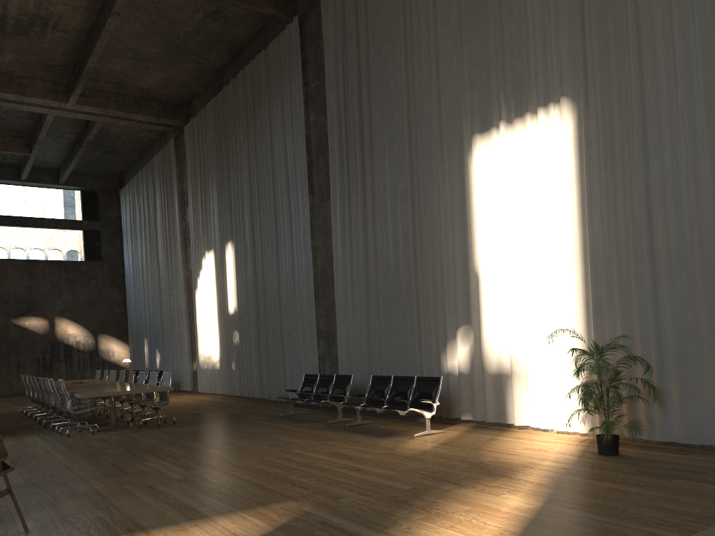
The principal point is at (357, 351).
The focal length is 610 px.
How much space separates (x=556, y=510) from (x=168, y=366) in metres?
19.6

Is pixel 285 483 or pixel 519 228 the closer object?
pixel 285 483

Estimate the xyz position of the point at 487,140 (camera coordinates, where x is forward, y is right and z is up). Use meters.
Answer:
(9.10, 1.93, 3.12)

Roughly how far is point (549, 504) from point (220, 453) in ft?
15.6

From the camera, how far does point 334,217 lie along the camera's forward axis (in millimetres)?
12664

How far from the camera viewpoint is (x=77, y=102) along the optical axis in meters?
18.0

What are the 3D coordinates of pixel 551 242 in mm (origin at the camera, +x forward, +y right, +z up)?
(8240, 2611, 1457)

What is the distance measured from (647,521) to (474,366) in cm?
521

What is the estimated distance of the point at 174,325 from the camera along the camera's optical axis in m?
21.6

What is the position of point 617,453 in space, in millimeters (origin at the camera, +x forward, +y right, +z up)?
(6817, 2889, -1145)

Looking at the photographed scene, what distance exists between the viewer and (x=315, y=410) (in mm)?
13096

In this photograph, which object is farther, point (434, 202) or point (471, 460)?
point (434, 202)

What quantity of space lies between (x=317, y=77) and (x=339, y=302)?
499 cm

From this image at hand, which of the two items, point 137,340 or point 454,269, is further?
point 137,340

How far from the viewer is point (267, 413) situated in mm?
13042

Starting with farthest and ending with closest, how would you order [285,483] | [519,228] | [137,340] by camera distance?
1. [137,340]
2. [519,228]
3. [285,483]

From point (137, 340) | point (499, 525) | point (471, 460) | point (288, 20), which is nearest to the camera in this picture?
point (499, 525)

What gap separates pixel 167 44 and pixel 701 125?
13783 millimetres

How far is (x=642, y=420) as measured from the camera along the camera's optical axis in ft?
24.0

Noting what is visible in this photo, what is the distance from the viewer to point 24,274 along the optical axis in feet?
83.9

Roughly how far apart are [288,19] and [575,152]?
9243mm

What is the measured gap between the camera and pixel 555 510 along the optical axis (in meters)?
4.81

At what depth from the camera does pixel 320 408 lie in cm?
1148
